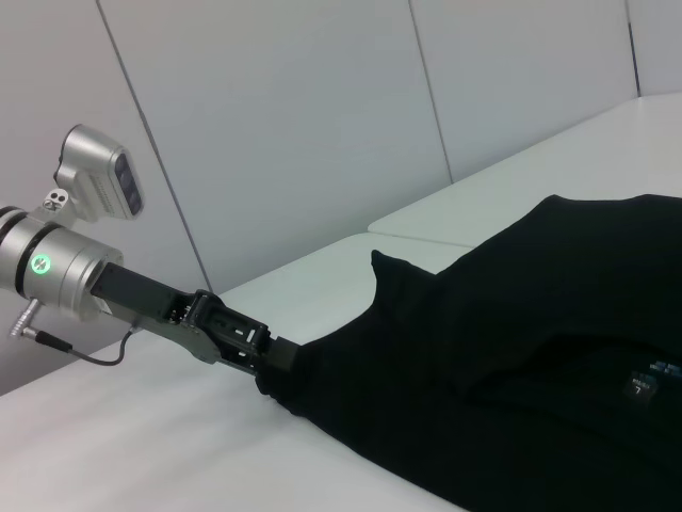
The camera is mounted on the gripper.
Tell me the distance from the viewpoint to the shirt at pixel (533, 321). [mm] 479
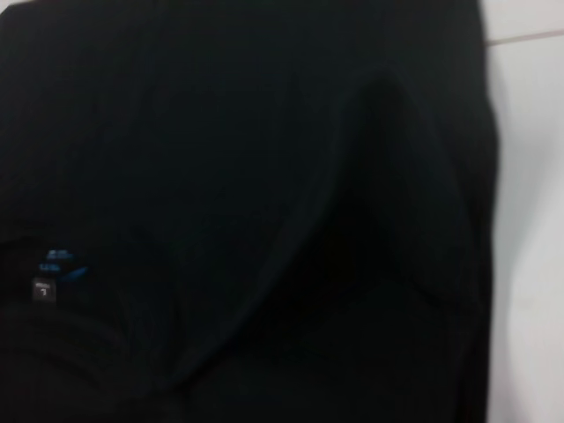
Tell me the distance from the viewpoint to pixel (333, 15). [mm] 355
